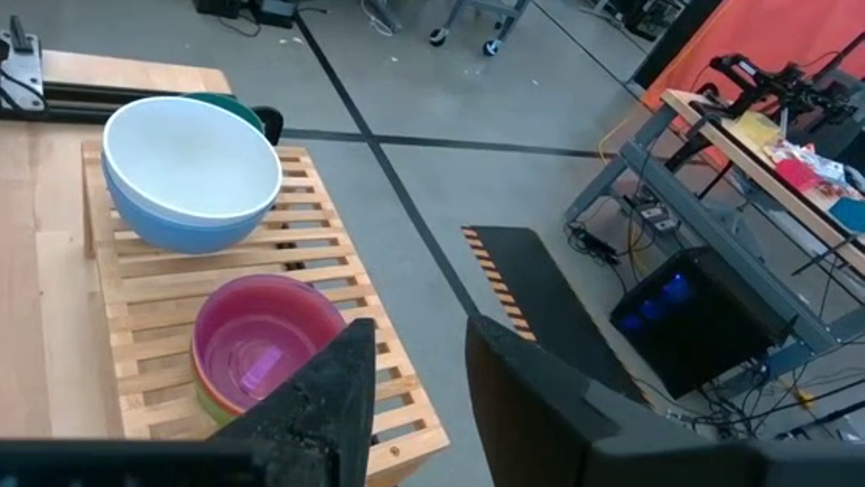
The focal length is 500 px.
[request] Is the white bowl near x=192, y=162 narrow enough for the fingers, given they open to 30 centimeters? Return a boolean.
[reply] True
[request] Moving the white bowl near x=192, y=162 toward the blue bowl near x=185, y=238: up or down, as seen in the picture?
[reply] down
